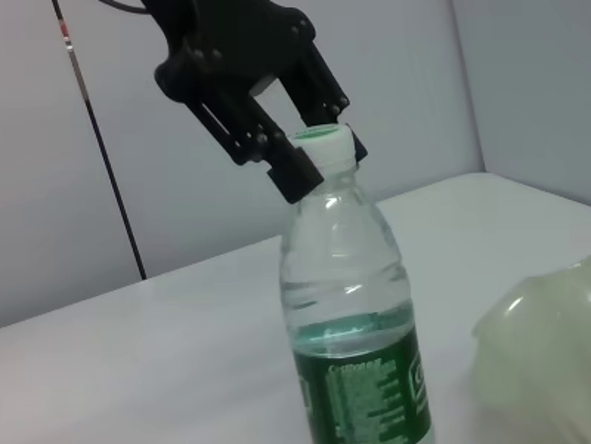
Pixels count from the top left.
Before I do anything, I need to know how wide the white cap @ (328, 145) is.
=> 2.2 cm
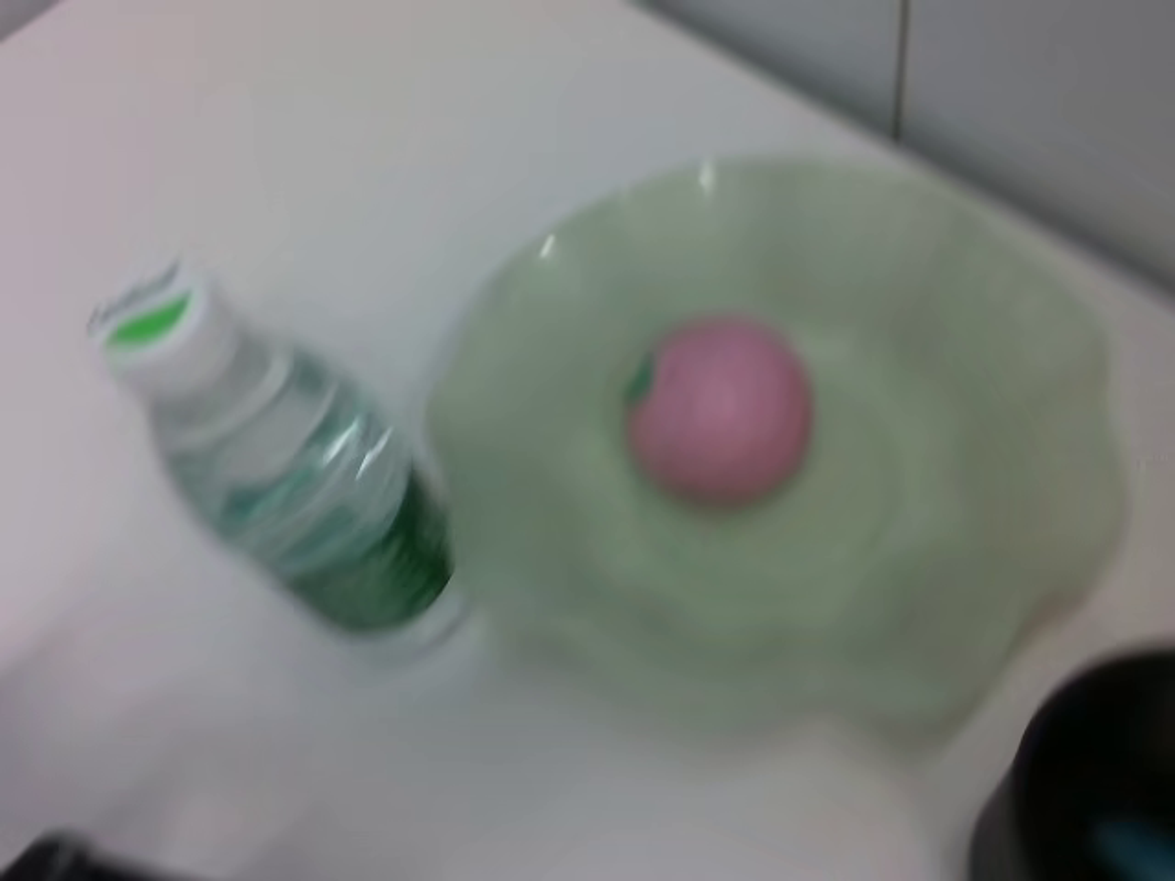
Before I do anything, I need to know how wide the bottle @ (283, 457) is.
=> 5.4 cm
